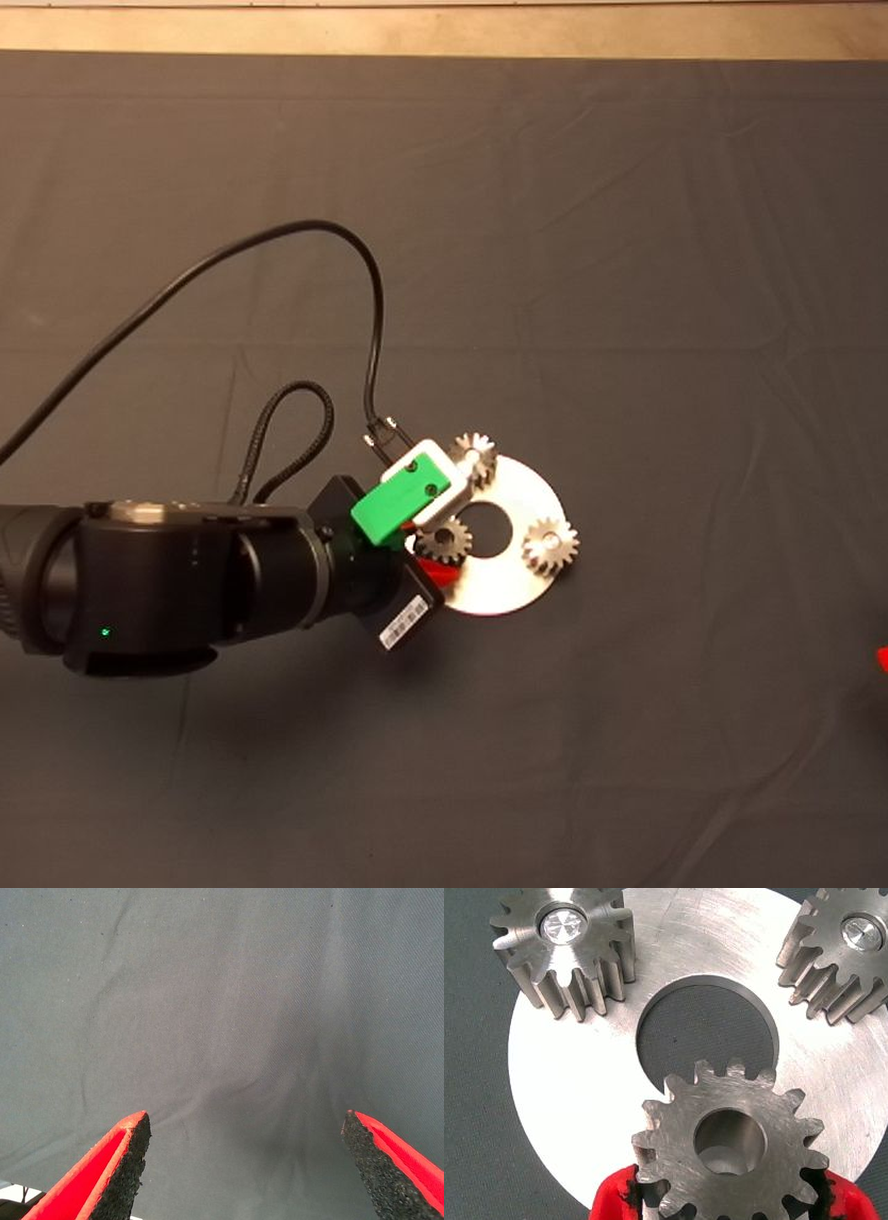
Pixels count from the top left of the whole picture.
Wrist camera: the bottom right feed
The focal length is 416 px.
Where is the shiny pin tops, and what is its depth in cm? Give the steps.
Position in the image: (562, 926)
Edge pixels: (548, 940), (577, 911)
Span in the image = √((577 − 548)² + (940 − 911)²) = 41 px
Actual span ≈ 1.4 cm
Distance from the camera = focal length × actual span / span in the image = 416 × 1.4 / 41 = 14.2 cm
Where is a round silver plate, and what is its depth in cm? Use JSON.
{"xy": [581, 1099], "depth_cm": 14.9}
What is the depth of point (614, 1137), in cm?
14.7
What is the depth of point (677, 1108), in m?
0.090
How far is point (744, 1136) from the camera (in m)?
0.094
